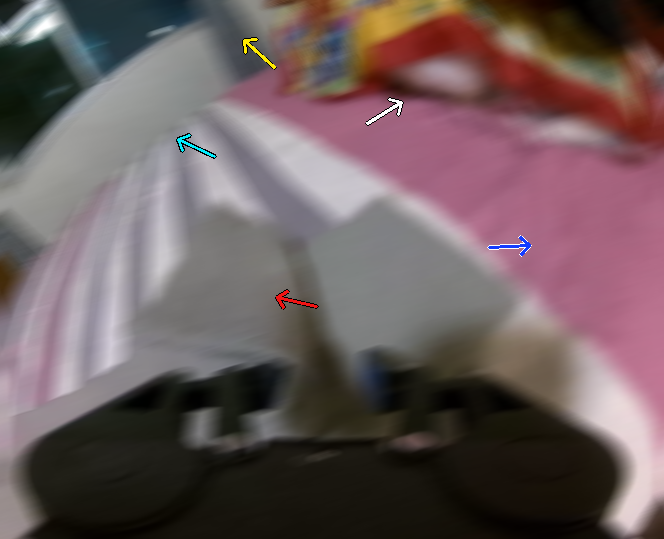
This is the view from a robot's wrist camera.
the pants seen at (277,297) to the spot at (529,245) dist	0.173 m
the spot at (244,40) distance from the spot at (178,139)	1.202 m
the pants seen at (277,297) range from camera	0.187 m
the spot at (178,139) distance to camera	0.704 m
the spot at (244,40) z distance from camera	1.330 m
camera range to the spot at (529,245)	0.178 m
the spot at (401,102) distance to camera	0.356 m
